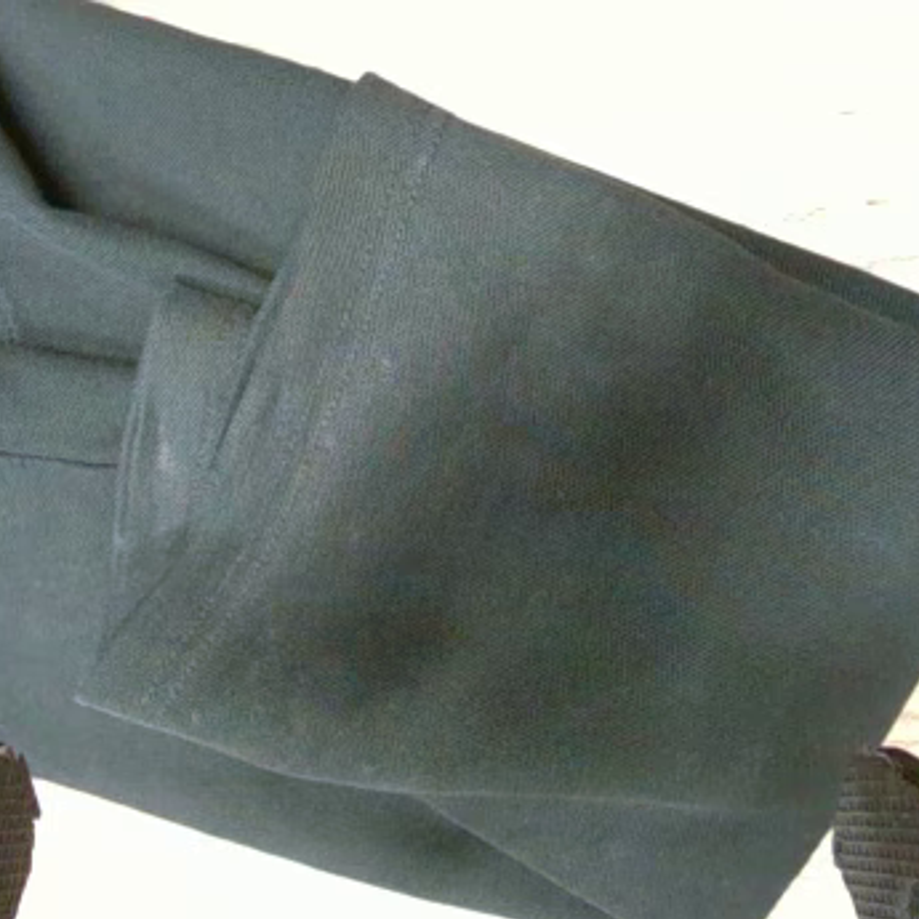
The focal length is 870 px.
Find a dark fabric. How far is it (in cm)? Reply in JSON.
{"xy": [214, 438], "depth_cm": 19.0}
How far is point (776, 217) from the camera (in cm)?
18.3
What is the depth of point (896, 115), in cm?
17.5
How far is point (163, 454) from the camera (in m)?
0.194
